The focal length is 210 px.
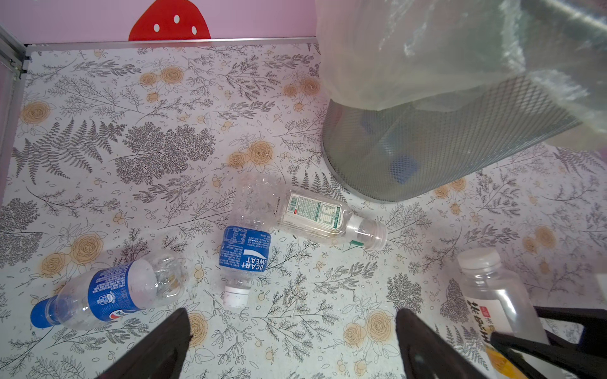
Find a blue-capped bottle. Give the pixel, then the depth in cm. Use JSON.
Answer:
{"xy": [108, 292], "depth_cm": 23.7}

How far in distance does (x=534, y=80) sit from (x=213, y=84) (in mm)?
426

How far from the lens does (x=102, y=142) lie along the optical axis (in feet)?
1.125

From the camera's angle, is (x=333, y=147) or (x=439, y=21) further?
(x=333, y=147)

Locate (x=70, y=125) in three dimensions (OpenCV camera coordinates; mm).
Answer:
(-364, -113, 345)

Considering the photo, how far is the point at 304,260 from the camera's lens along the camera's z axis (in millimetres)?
326

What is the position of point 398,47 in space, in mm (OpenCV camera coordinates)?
(61, -84, 125)

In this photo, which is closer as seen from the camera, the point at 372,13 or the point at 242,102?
the point at 372,13

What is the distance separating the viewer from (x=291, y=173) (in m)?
0.366

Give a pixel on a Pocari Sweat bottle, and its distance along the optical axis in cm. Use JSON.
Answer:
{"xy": [244, 249], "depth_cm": 25.8}

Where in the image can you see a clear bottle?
[315,213]

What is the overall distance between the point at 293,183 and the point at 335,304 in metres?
0.187

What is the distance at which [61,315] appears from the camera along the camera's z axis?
0.237 meters

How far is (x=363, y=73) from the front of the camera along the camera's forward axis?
0.152 metres

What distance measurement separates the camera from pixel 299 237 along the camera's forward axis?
0.336 metres

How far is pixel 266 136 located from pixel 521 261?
49.0cm

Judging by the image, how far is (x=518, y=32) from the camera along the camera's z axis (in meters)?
0.101

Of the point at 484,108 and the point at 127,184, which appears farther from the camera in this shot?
the point at 127,184

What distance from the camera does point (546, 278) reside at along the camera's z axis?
0.364 meters

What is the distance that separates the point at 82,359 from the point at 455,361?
1.299 ft
